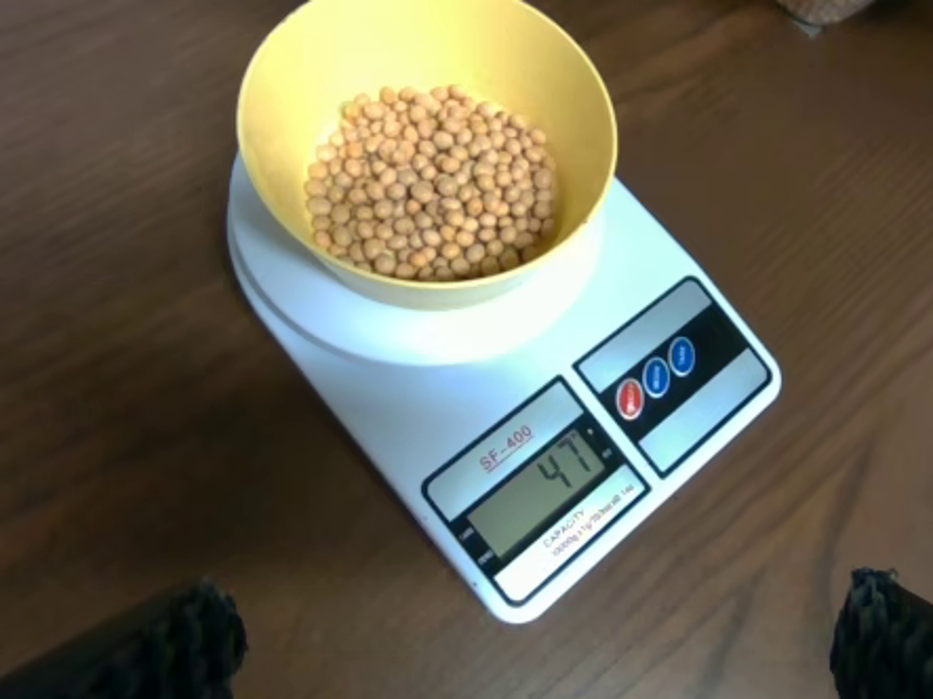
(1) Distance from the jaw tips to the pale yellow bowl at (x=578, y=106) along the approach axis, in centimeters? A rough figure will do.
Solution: The forward offset of the pale yellow bowl at (x=578, y=106) from the gripper's fingertips along the tool axis is 20 cm.
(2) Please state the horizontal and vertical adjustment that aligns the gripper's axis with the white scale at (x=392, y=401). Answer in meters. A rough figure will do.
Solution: To line the gripper up with the white scale at (x=392, y=401) in its own frame, it should move 0.06 m left and 0.04 m down.
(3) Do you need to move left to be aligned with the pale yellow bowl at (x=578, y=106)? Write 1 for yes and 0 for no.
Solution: 0
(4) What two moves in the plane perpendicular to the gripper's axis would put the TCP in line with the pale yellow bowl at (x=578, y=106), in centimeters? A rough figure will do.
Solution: To center the pale yellow bowl at (x=578, y=106) on the tool axis, the gripper moves 1 cm right and 5 cm up.
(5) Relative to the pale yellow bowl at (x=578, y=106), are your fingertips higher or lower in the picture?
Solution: The fingertips are lower in the picture.
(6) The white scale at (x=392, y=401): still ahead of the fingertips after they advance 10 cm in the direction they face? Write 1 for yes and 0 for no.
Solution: 1
